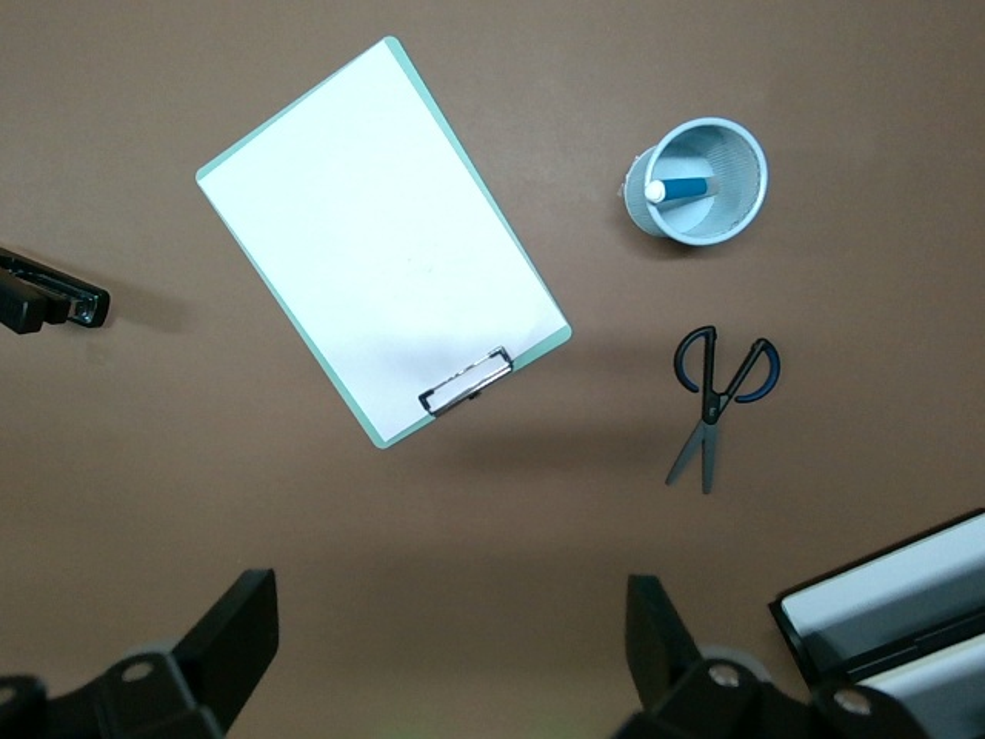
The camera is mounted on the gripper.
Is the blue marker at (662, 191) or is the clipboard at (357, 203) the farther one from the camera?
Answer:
the clipboard
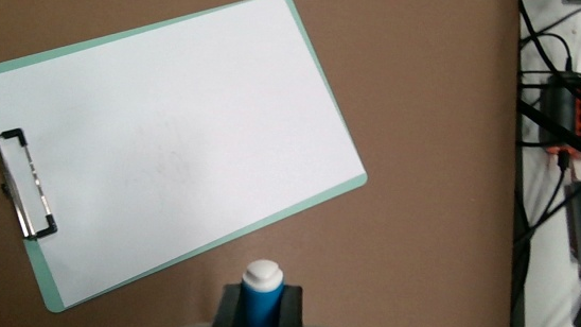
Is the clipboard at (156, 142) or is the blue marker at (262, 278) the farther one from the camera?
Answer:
the clipboard
